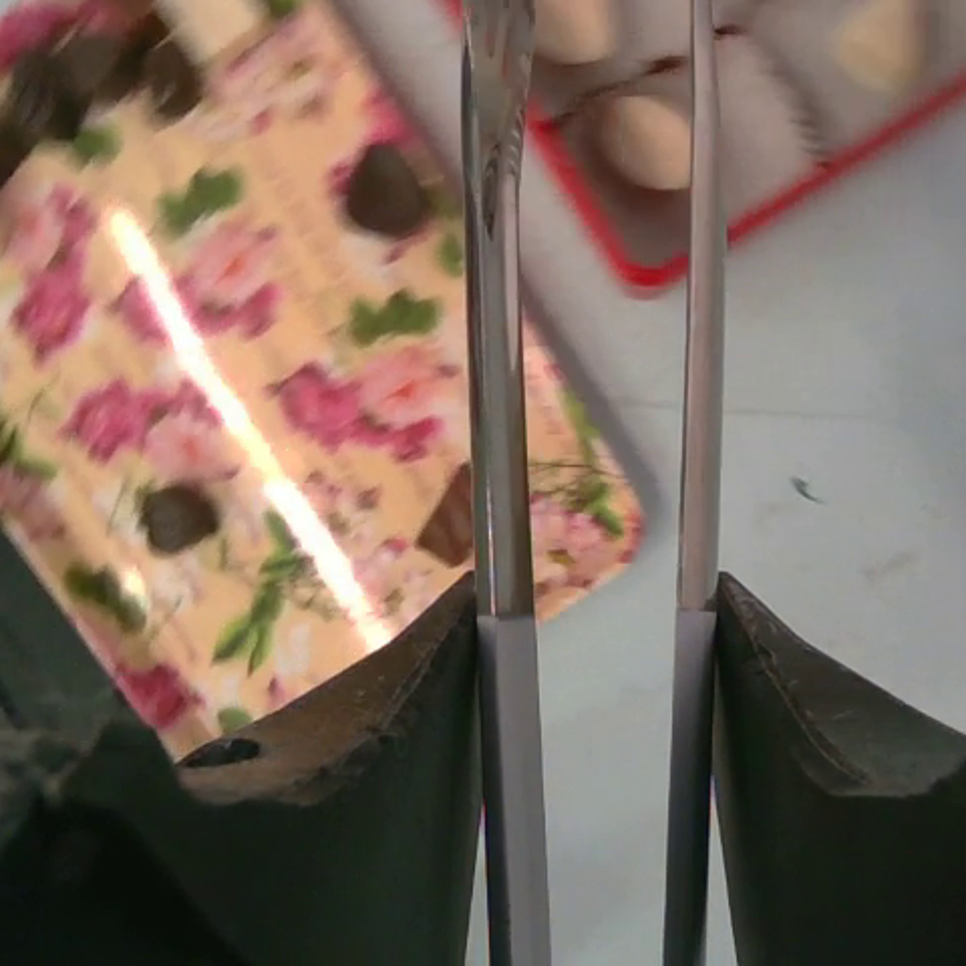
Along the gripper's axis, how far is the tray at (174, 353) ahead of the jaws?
I'd say 17.3 centimetres.
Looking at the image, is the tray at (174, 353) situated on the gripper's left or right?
Left, as far as I can tell.
